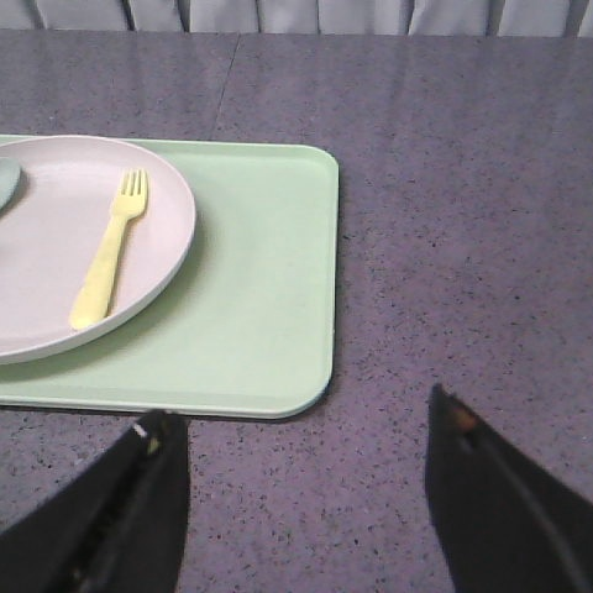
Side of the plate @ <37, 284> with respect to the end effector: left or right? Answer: left
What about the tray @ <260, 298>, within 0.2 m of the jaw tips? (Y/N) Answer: N
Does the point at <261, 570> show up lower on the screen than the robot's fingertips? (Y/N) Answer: Y
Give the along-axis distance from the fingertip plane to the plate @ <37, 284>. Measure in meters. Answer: 0.283 m
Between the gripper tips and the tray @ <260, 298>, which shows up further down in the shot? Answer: the gripper tips
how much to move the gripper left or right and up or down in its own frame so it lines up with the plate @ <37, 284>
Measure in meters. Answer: 0.175 m left / 0.074 m down
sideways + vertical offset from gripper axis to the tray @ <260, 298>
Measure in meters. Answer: 0.026 m left / 0.079 m down
